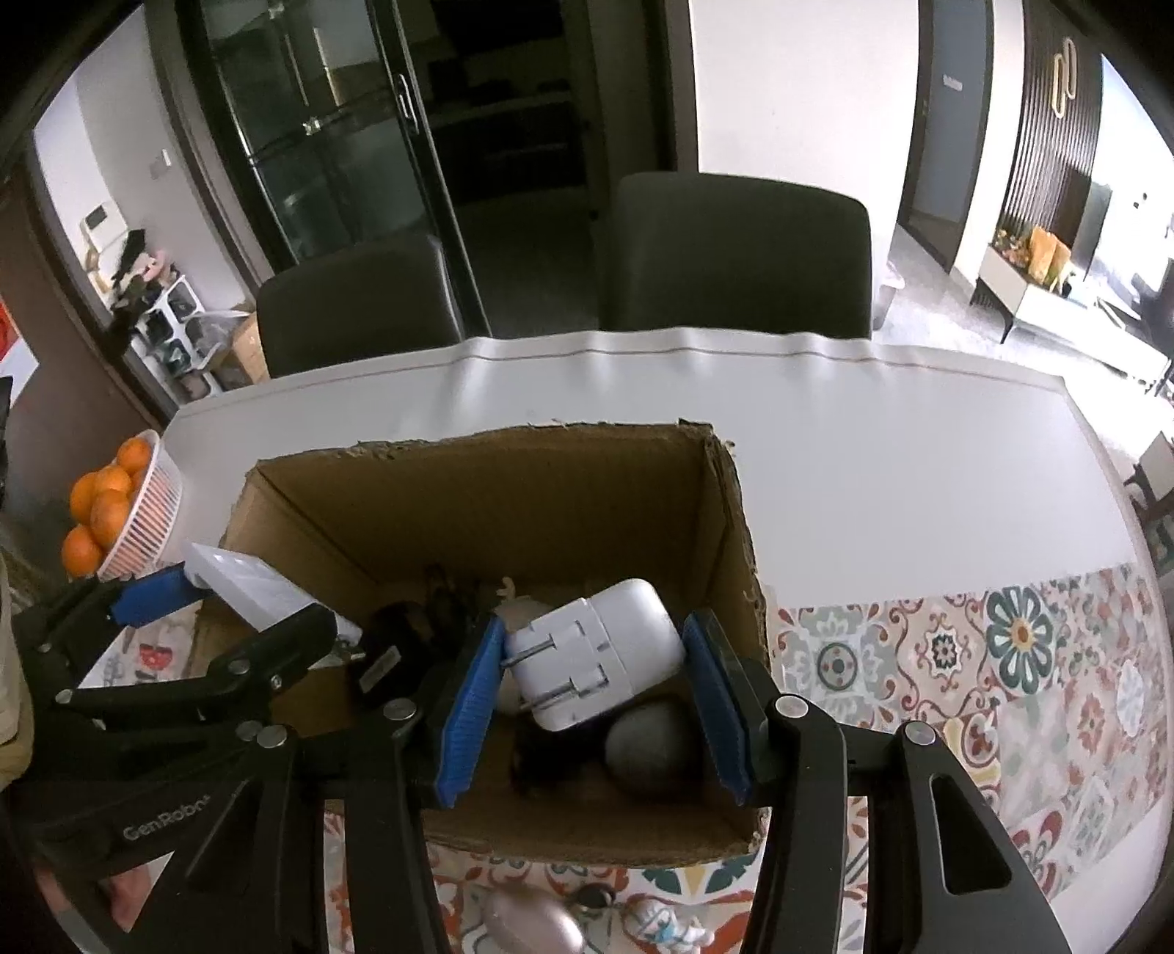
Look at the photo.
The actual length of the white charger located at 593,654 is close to 4.1cm.
